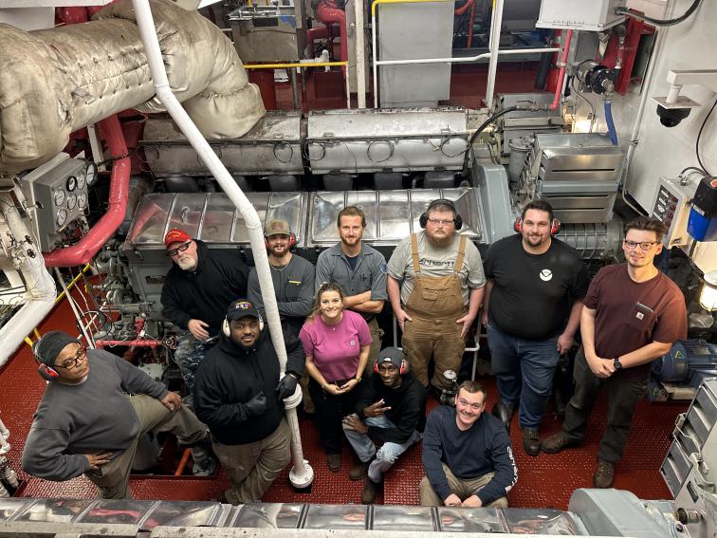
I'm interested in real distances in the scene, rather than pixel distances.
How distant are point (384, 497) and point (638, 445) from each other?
2000mm

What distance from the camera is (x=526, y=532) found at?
1882 mm

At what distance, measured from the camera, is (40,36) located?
8.87 ft

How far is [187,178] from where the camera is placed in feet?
16.2

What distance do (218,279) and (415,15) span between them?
3.68 metres

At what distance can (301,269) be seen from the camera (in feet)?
12.4

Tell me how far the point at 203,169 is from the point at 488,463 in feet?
11.5

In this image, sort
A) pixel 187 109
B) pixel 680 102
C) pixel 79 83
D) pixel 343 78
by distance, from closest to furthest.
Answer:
pixel 79 83 → pixel 680 102 → pixel 187 109 → pixel 343 78

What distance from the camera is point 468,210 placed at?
4.46 metres

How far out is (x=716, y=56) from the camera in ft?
10.2

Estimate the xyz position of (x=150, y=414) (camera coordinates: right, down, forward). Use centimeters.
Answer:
(-132, 92, 333)

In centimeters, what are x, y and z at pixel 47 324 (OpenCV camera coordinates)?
(-333, 60, 562)

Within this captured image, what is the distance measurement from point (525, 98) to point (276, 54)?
2.72 meters

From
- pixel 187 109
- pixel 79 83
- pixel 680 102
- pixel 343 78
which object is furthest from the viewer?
pixel 343 78

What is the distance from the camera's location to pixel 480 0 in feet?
31.3

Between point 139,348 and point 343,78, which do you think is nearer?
point 139,348

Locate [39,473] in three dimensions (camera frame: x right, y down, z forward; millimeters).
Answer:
(-1631, 1047, 2676)

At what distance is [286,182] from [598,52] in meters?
2.93

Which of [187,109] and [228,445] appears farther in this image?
[187,109]

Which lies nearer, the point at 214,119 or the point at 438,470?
the point at 438,470

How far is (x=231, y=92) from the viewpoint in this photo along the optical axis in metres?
4.56

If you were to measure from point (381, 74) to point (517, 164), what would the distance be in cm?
211

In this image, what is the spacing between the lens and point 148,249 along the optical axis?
14.2 feet
